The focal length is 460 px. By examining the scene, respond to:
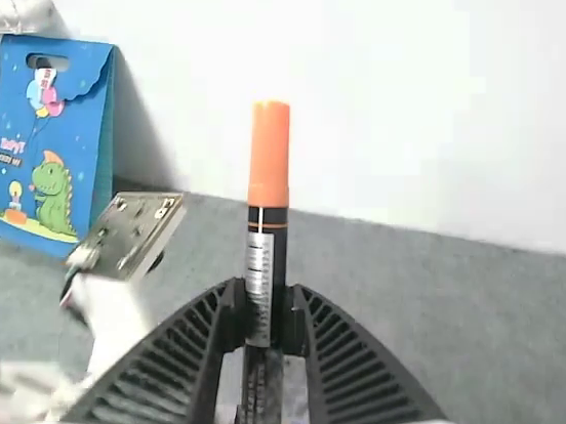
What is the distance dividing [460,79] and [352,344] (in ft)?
1.220

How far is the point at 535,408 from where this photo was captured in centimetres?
34.8

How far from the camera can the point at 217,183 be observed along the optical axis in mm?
642

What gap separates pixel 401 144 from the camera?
0.482m

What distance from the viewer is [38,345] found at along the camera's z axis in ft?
1.702

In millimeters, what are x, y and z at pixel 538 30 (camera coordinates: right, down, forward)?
(201, -143, 357)

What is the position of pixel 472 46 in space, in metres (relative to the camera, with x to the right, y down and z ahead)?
(0.160, -0.140, 0.387)

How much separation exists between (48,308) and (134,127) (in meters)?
0.255

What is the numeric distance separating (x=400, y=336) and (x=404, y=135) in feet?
0.658

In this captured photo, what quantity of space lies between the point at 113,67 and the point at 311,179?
277 millimetres

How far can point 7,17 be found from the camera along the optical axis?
1.908ft

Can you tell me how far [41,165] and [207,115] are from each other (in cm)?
23.7

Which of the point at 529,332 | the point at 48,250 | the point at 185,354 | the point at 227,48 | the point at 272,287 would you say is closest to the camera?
the point at 185,354

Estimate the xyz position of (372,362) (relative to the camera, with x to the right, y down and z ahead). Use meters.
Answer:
(0.018, 0.031, 0.094)

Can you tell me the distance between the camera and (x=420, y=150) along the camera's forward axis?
18.77 inches

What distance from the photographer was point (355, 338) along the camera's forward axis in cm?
10.5

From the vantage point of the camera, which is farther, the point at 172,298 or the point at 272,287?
the point at 172,298

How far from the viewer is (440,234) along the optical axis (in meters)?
0.486

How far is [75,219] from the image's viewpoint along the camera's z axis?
1.962 feet

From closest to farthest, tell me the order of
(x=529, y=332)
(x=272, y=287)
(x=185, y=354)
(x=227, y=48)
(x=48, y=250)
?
(x=185, y=354)
(x=272, y=287)
(x=529, y=332)
(x=227, y=48)
(x=48, y=250)

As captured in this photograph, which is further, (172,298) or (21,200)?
(21,200)

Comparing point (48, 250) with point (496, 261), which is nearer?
point (496, 261)

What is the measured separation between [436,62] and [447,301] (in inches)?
8.60
